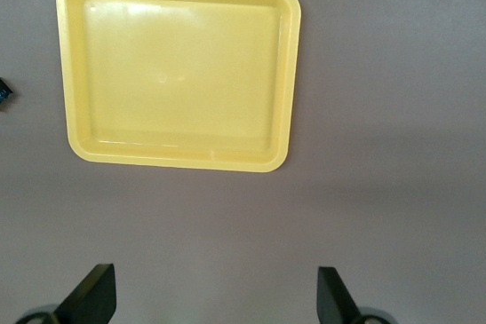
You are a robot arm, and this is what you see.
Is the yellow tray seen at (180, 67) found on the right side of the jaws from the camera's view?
no

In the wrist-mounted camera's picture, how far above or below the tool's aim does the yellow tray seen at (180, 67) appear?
14.0 centimetres up

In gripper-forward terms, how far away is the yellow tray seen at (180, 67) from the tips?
approximately 36.6 centimetres

